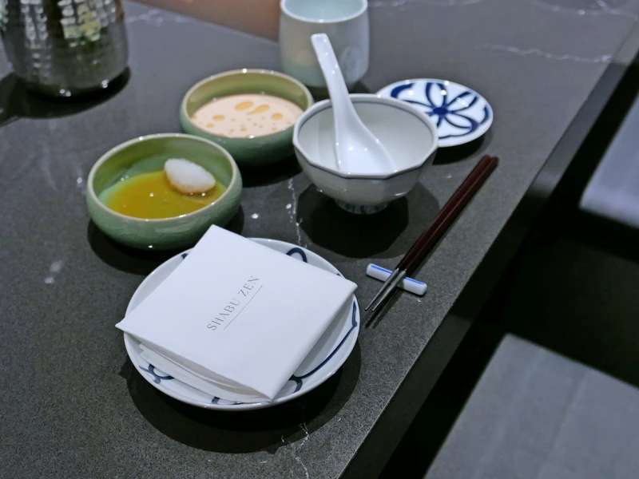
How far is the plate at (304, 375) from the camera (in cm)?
45.3
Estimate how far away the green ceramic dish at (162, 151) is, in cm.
54.8
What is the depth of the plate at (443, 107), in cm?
66.1
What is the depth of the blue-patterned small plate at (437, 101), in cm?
66.1
